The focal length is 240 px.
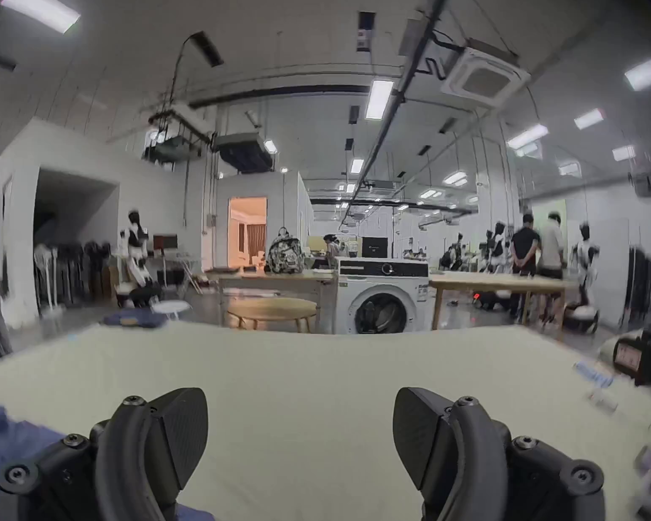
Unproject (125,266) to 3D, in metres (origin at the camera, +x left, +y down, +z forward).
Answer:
(3.949, 0.043, 3.666)

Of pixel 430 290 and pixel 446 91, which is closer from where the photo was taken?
pixel 430 290

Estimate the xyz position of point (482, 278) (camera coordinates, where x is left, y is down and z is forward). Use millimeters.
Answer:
(-1296, 118, 1725)

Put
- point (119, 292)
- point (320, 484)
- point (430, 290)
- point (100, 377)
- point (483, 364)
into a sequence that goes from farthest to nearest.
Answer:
1. point (119, 292)
2. point (430, 290)
3. point (483, 364)
4. point (100, 377)
5. point (320, 484)

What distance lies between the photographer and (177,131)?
4.432 metres

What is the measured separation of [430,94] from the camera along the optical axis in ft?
16.634

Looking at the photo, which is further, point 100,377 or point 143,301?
point 143,301

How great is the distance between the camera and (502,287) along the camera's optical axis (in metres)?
1.443

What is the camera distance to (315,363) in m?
0.662

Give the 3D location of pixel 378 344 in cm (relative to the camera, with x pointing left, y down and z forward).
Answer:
(-20.1, 30.5, 83.5)

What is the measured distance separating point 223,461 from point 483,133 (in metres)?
8.041

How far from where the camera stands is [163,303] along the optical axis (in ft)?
5.303

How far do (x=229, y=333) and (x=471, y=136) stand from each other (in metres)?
7.946

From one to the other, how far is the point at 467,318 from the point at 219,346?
3.756 metres

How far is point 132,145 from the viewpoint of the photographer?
387.6 centimetres

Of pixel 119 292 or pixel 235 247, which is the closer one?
pixel 119 292

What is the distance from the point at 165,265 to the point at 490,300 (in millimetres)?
6452

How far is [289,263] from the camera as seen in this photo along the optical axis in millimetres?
1626

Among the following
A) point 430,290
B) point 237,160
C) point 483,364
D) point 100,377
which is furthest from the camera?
point 237,160

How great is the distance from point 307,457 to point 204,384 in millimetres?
314

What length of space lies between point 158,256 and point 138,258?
1745 mm

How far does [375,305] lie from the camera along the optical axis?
1492 millimetres

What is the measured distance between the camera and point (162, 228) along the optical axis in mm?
4827
